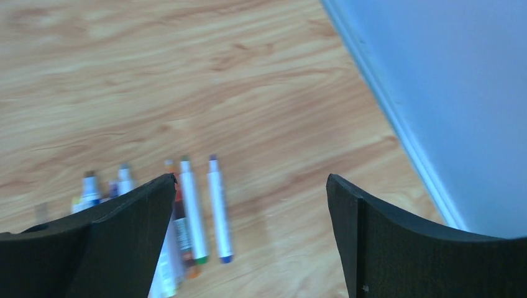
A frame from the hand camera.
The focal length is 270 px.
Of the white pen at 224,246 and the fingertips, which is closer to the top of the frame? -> the fingertips
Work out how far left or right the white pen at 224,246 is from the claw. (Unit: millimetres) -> 31 to the left
